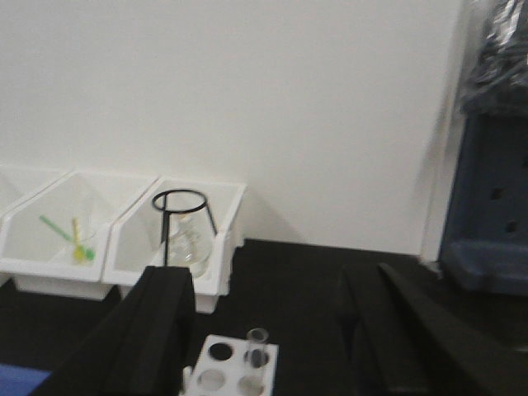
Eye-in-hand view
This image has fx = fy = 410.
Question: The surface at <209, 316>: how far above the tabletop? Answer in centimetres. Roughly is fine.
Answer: Its height is 0 centimeters.

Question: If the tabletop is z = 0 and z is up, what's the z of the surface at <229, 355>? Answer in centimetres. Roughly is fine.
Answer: It's 9 centimeters up.

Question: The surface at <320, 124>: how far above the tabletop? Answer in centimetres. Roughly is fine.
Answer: Its height is 22 centimeters.

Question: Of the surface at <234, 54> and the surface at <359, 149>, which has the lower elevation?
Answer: The surface at <359, 149> is lower.

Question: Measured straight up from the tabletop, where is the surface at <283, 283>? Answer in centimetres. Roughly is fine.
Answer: It's 0 centimeters up.

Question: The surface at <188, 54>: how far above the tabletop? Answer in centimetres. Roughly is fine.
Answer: It's 32 centimeters up.

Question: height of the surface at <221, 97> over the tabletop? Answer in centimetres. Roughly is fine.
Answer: Its height is 26 centimeters.

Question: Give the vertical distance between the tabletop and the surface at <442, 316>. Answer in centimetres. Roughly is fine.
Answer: Its height is 33 centimeters.

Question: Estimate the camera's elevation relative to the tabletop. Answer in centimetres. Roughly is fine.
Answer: The camera is at 39 centimeters.

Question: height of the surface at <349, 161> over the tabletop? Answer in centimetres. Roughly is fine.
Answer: It's 16 centimeters up.

